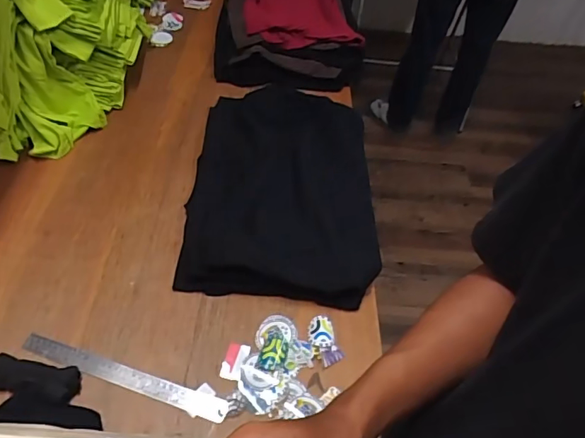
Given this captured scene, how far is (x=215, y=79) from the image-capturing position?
1144 mm

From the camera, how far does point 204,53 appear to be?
1.21m

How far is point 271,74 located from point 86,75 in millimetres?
424

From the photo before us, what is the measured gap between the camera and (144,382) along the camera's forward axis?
0.69 m

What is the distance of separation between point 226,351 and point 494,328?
1.456 ft

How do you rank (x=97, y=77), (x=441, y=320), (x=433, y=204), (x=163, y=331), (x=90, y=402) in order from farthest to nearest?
(x=433, y=204)
(x=97, y=77)
(x=163, y=331)
(x=90, y=402)
(x=441, y=320)

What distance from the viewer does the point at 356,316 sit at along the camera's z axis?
80.0 cm

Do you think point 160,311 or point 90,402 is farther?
point 160,311

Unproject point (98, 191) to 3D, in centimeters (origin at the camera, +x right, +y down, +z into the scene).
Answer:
(-38.2, -5.5, 90.3)

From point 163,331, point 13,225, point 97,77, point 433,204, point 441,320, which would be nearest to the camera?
point 441,320

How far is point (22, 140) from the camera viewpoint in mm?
927

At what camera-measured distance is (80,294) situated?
77.8cm

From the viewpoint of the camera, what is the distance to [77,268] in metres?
0.81

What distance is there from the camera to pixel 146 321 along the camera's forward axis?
29.47 inches

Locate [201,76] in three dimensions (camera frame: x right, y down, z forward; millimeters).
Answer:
(-231, -363, 1163)

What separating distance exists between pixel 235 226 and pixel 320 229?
0.16m

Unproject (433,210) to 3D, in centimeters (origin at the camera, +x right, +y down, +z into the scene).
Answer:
(60.6, -4.0, 201.8)

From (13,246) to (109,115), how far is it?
348 millimetres

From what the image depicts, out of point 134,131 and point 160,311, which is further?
point 134,131

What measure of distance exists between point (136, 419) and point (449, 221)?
161.8 cm

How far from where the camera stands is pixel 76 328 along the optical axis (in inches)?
28.87

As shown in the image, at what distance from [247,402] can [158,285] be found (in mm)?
247

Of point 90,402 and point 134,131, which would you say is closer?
point 90,402
